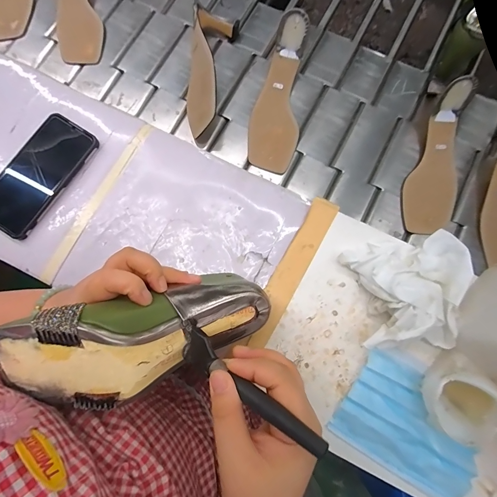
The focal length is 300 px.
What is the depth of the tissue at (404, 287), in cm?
33.4
